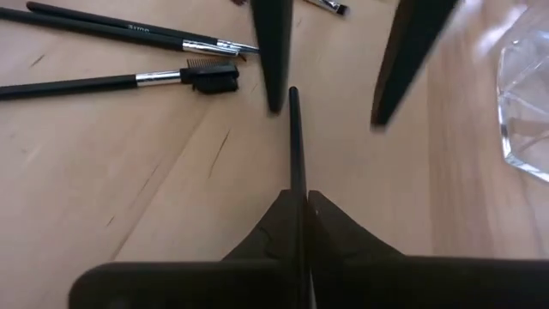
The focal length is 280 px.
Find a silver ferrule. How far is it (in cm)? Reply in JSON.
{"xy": [153, 78], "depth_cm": 13.6}
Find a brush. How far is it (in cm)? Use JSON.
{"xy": [210, 74], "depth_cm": 14.1}
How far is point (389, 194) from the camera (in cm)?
12.9
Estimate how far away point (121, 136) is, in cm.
12.1
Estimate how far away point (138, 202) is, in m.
0.11
